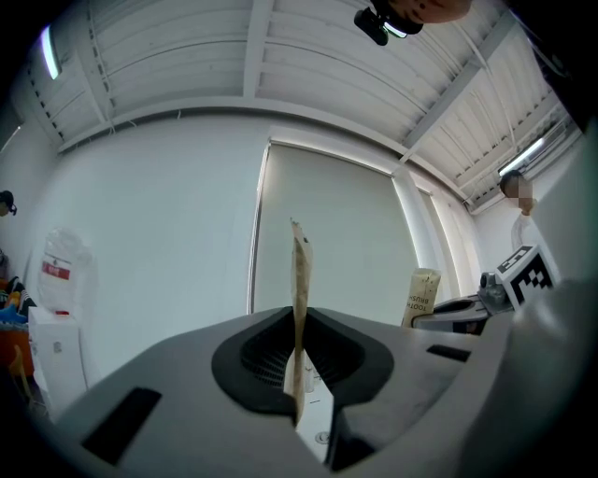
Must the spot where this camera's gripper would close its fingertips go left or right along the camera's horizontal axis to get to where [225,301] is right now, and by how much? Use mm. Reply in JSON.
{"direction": "left", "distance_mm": 326}

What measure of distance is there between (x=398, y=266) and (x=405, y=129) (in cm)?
168.3

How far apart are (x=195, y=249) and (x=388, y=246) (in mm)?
1365

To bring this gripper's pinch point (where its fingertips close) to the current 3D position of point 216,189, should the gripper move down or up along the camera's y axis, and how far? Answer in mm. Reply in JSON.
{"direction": "up", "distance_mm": 345}

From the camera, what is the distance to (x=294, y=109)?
1.03m

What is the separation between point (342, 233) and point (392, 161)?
1.24 m

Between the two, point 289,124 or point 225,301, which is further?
point 289,124

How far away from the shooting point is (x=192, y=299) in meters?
0.50

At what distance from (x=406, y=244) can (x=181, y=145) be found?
2168 millimetres

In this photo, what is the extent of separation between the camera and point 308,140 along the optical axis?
121.6cm

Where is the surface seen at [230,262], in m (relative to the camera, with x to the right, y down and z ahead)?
(-0.317, 0.110, 0.605)

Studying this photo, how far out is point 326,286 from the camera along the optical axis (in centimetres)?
85.5

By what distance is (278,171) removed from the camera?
1.09m

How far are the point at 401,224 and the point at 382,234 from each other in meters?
0.36

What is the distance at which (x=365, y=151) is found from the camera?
1.30 metres

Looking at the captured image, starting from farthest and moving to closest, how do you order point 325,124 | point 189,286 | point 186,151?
point 325,124 → point 186,151 → point 189,286

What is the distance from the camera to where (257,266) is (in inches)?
31.19

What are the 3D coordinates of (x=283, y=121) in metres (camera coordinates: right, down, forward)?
(-0.156, -1.149, 1.141)

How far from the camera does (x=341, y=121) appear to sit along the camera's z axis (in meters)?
1.12

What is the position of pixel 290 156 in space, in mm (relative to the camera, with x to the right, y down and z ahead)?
(-87, -765, 1191)

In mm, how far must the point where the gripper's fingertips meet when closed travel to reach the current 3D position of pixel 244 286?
558

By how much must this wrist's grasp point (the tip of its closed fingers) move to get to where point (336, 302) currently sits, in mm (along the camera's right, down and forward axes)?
(228, 347, 724)

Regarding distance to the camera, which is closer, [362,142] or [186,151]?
[186,151]

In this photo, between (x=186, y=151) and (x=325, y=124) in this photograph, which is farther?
(x=325, y=124)

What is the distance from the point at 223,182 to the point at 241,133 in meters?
0.59

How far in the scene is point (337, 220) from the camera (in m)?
1.06

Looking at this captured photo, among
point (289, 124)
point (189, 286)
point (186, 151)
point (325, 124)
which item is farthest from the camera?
point (325, 124)
